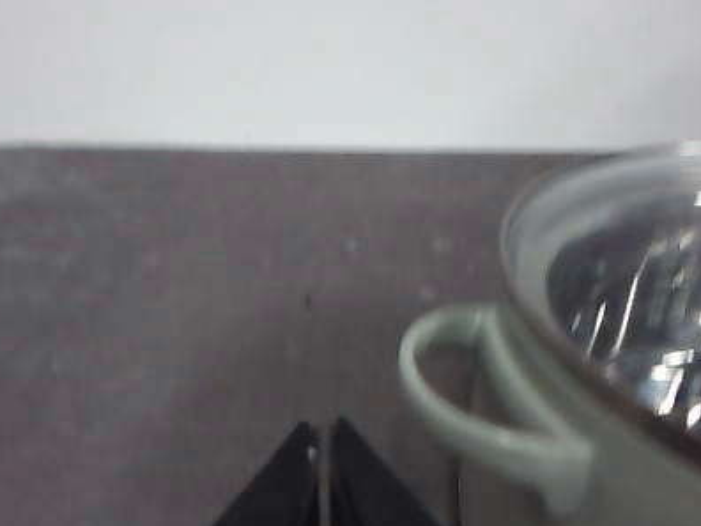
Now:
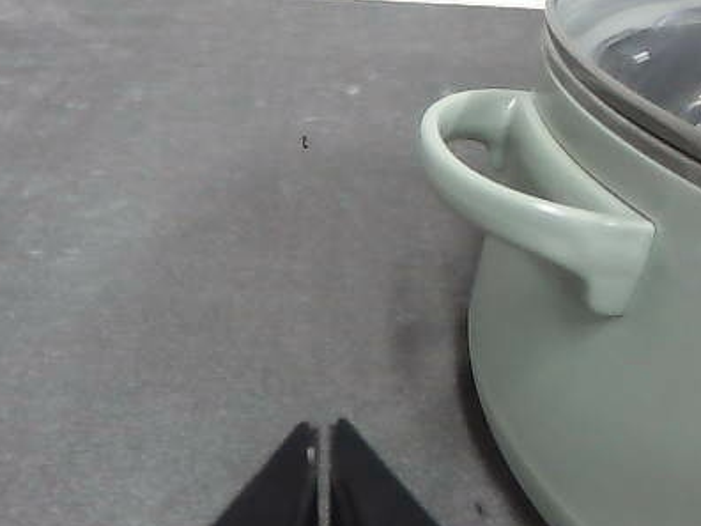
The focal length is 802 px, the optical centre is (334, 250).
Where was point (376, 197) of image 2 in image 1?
[374, 356]
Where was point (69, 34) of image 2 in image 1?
[91, 201]
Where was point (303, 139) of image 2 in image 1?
[306, 299]
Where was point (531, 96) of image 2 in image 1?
[494, 309]
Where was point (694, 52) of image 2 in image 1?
[640, 244]
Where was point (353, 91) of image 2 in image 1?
[351, 247]
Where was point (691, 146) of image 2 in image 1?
[611, 387]
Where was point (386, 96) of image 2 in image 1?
[382, 251]
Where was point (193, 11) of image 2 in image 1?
[203, 171]
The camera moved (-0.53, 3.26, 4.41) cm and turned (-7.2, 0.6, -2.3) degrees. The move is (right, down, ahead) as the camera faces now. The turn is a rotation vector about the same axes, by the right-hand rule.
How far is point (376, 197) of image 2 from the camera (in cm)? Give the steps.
Match in image 1: (374, 356)
Lens distortion: small
With the camera's turn undone = (374, 356) rotated by (7.2, -0.6, 2.3) degrees = (363, 256)
Parallax in y = 256 − 197 = 59 px
Pixels from centre = 256 − 250 = 6 px
Depth = (focal length × move down − pixels from centre × move ahead) / parallax = (802 × 3.26 − 6 × 4.41) / 59 = (2614.52 − 26.46) / 59 = 2588.06 / 59 = 43.9 cm
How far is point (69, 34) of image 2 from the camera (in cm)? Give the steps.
Match in image 1: (91, 201)
Lens distortion: small
With the camera's turn undone = (91, 201) rotated by (7.2, -0.6, 2.3) degrees = (82, 88)
Parallax in y = 88 − 34 = 54 px
Pixels from centre = 88 − 250 = -162 px
Depth = (focal length × move down − pixels from centre × move ahead) / parallax = (802 × 3.26 − (-162) × 4.41) / 54 = (2614.52 − (-714.42)) / 54 = 3328.94 / 54 = 61.6 cm
